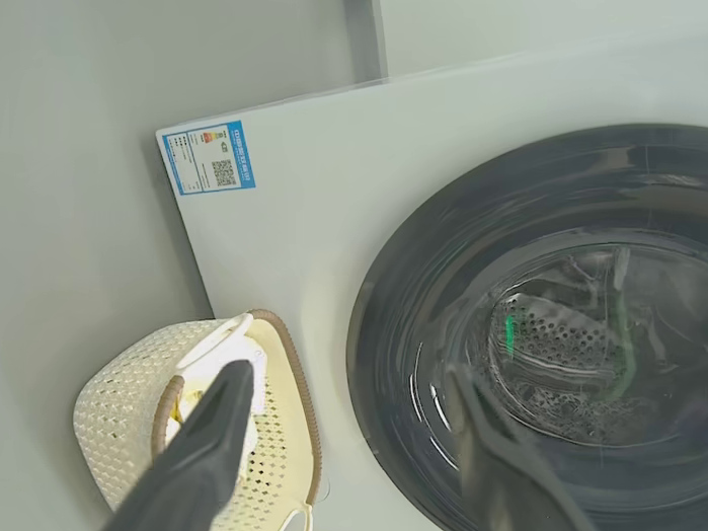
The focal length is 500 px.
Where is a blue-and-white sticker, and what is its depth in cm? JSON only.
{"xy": [207, 150], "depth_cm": 51.6}
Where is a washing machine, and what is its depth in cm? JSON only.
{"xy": [660, 223], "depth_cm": 38.8}
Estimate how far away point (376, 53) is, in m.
0.955
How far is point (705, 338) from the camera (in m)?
0.442
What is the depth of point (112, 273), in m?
0.516
